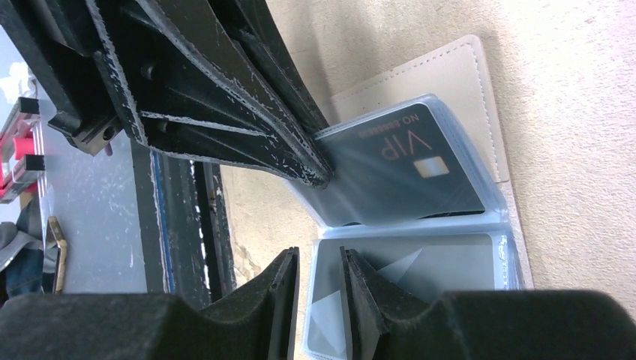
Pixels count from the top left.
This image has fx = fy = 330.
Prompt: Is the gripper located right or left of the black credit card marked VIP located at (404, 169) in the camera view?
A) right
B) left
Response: B

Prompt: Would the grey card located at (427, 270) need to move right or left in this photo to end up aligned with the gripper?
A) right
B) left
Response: B

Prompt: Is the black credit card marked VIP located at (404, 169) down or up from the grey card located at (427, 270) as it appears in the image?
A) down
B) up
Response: B

